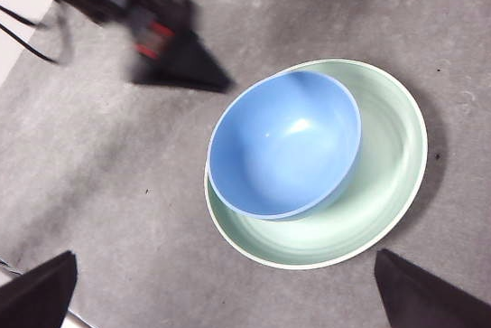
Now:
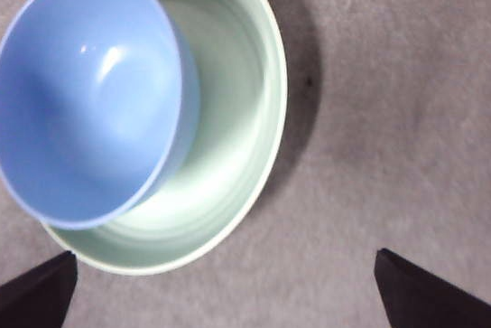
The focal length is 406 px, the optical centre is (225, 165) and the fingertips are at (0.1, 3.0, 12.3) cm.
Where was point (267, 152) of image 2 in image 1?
[405, 198]
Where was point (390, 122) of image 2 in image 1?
out of view
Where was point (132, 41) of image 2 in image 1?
[316, 119]
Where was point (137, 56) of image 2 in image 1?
[316, 129]
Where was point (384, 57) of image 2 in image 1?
out of view
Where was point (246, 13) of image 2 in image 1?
[393, 109]
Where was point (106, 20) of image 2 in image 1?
[301, 104]
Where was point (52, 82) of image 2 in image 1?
[246, 141]
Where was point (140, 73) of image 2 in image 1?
[315, 140]
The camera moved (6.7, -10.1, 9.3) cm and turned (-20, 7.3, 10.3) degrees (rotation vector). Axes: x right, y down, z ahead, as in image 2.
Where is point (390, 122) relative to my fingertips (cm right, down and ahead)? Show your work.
In image 1: out of view, so can't triangulate
Depth ≈ 20.6 cm
Right of the camera = (x - centre x) × depth / focal length = (390 - 225) × 20.6 / 406 = 8.4 cm
Down from the camera = (y - centre y) × depth / focal length = (122 - 165) × 20.6 / 406 = -2.2 cm
From the fingertips = (right, down, depth) - fingertips = (8.4, -2.2, 20.6) - (0.1, 3.0, 12.3) = (8.3, -5.2, 8.3) cm
If I closed now, would that point be between the fingertips? no
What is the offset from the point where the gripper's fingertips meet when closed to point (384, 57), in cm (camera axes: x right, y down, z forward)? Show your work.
In image 1: out of view, so can't triangulate
Depth ≈ 20.8 cm
Right of the camera = (x - centre x) × depth / focal length = (384 - 225) × 20.8 / 406 = 8.1 cm
Down from the camera = (y - centre y) × depth / focal length = (57 - 165) × 20.8 / 406 = -5.5 cm
From the fingertips = (right, down, depth) - fingertips = (8.1, -5.5, 20.8) - (0.1, 3.0, 12.3) = (8.0, -8.5, 8.5) cm
If I closed now, would that point be between the fingertips? no
